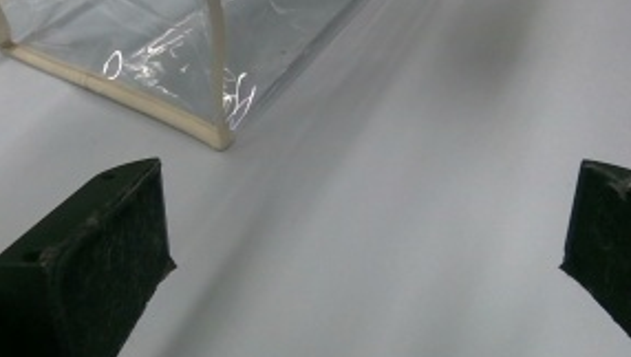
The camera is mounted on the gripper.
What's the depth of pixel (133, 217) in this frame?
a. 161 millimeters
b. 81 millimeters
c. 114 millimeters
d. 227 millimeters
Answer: b
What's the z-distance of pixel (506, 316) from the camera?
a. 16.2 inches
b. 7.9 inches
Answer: b
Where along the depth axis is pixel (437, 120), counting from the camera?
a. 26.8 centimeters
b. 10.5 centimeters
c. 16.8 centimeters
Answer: a
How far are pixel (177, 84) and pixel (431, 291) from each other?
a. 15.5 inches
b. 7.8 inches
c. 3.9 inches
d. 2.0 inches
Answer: b
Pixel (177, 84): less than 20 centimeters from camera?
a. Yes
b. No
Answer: b
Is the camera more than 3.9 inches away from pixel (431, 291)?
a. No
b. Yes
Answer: b
